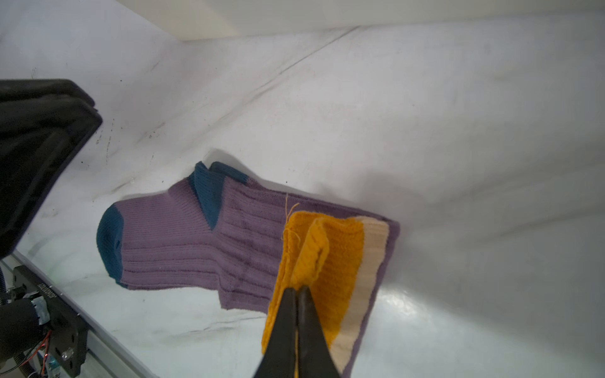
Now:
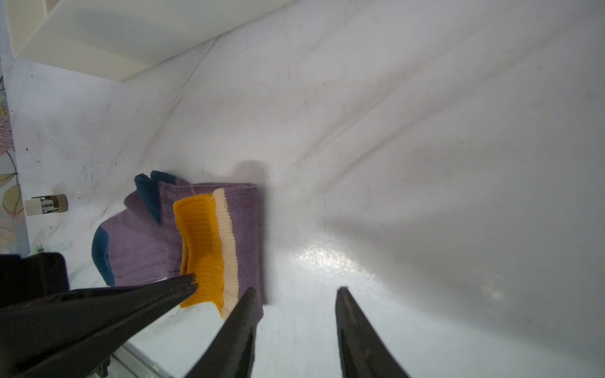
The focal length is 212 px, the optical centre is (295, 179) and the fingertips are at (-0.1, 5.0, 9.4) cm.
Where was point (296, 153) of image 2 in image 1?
[439, 193]
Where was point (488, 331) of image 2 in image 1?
out of view
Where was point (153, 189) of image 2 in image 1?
[218, 185]
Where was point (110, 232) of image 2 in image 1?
[126, 216]
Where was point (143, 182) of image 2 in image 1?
[206, 174]
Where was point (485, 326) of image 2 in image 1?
out of view
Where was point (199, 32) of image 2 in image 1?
[340, 18]
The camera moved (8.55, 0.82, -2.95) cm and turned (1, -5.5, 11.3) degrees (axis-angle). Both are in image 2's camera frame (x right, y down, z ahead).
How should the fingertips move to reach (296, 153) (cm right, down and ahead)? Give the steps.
Match in image 1: (439, 193)
Lens distortion: small
With the camera's turn undone = (439, 193) rotated by (-1, 5.5, -11.3) degrees = (471, 165)
Disparity in x = 471 − 296 = 175 px
Pixels from centre = 471 − 295 = 176 px
Depth = (focal length × move right − pixels from centre × move ahead) ÷ disparity = (212 × 8.55 − 176 × (-2.95)) ÷ 175 = (1812.6 − (-519.2)) ÷ 175 = 2331.8 ÷ 175 = 13.3 cm
Right of the camera = (x − centre x) × depth ÷ focal length = (296 − 295) × 13.3 ÷ 212 = 0.1 cm
Down from the camera = (y − centre y) × depth ÷ focal length = (153 − 179) × 13.3 ÷ 212 = -1.6 cm
Offset = (right, down, depth) − fingertips = (0.1, -1.6, 13.3) − (-0.1, 5.0, 9.4) = (0.2, -6.6, 3.9) cm
Between the fingers? no
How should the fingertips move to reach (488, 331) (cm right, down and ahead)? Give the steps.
Match in image 1: out of view, so can't triangulate
Depth ≈ 9.7 cm
Right of the camera ≈ 8.8 cm
Down from the camera ≈ 6.6 cm
Offset = (right, down, depth) − fingertips = (8.8, 6.6, 9.7) − (-0.1, 5.0, 9.4) = (8.9, 1.6, 0.3) cm
Between the fingers? no
